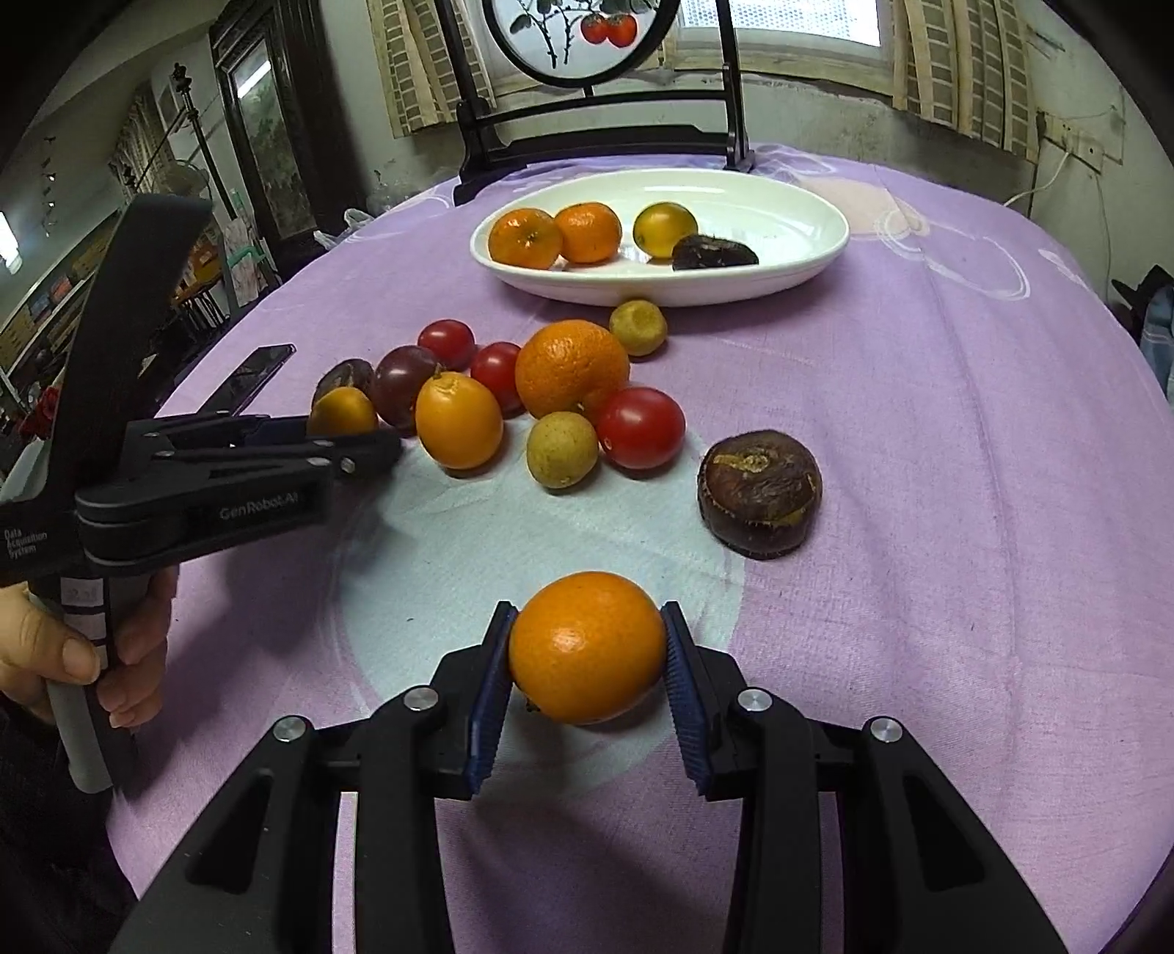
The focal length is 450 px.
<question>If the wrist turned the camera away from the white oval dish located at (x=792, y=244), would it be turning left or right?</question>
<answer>Left.</answer>
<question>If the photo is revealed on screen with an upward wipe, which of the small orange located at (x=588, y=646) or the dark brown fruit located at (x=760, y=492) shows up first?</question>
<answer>The small orange.</answer>
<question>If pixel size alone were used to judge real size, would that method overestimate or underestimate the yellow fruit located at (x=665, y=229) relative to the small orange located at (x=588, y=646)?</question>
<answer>Underestimate.</answer>
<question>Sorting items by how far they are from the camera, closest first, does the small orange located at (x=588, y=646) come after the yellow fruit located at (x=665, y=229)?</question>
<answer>No.</answer>
